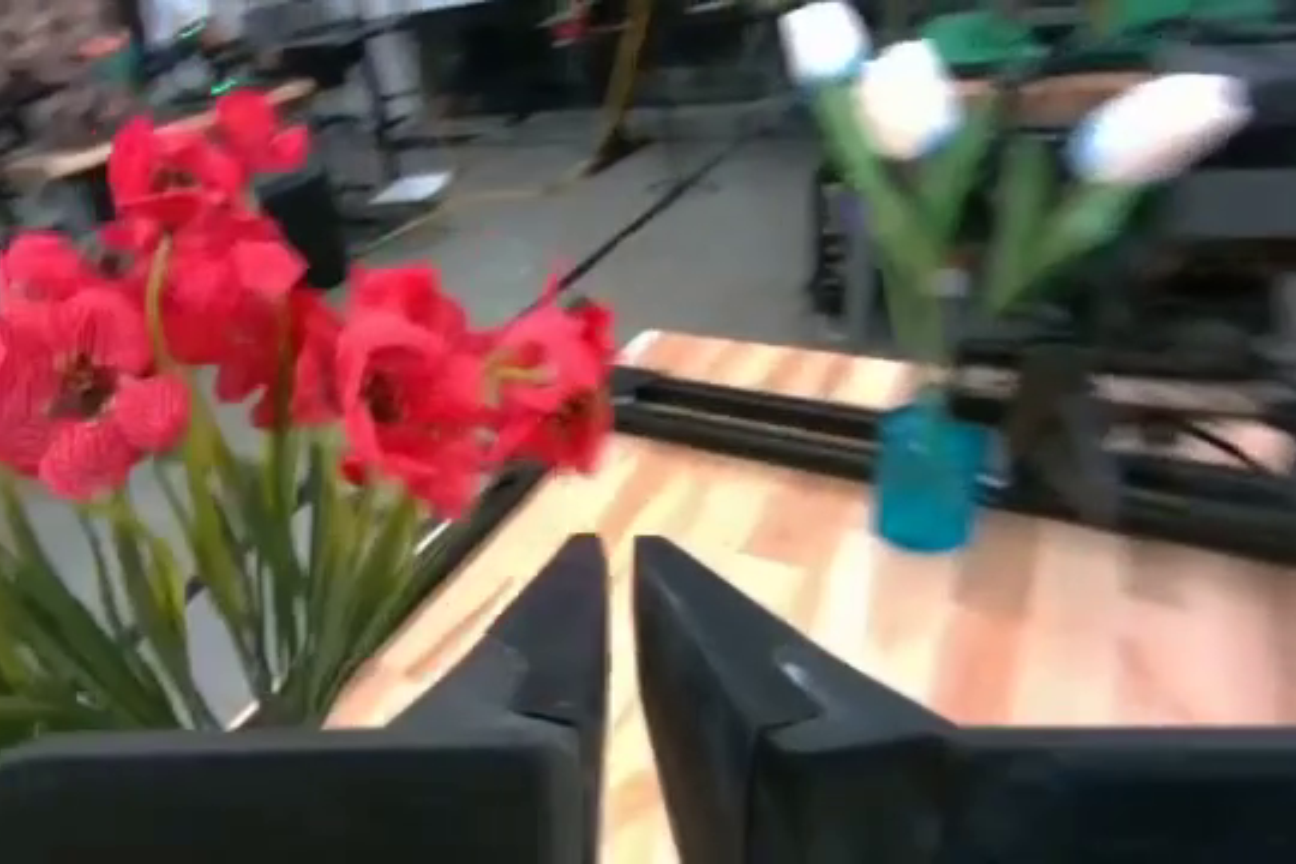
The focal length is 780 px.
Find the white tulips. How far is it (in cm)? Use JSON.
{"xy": [898, 87], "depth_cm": 32.6}
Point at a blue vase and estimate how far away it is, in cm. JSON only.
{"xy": [930, 471], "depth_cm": 49.4}
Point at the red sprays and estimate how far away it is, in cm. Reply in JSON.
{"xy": [250, 337], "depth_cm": 16.4}
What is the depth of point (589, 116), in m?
4.884
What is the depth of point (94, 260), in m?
0.142
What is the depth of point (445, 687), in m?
0.065
